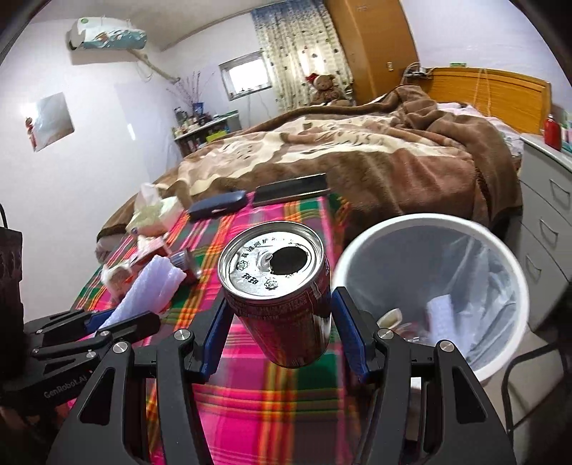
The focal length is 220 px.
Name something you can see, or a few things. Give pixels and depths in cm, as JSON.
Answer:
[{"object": "white bin", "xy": [365, 243], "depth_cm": 26.6}, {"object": "red milk can", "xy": [281, 293], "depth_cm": 8.1}]

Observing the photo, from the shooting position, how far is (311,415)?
13.1 centimetres

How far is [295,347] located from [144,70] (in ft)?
9.39

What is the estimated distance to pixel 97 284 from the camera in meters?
0.38

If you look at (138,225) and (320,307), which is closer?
(320,307)

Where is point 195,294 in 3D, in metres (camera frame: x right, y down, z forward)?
(-0.116, 0.079, 0.280)

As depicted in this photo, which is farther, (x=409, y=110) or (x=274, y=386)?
(x=409, y=110)

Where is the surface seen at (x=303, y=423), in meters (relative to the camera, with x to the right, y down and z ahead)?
(0.018, 0.145, 0.126)

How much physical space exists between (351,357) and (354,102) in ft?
8.96

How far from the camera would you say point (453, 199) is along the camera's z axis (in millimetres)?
492

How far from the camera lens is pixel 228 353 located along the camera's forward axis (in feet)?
0.65

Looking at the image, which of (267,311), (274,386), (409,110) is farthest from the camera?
(409,110)

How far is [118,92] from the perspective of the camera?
4.196 feet

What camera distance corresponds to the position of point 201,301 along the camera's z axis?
266mm

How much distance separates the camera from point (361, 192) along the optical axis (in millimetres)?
570

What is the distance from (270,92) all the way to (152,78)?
1.45 m

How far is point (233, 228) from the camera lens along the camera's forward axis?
1.281ft

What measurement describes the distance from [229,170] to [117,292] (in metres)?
0.70
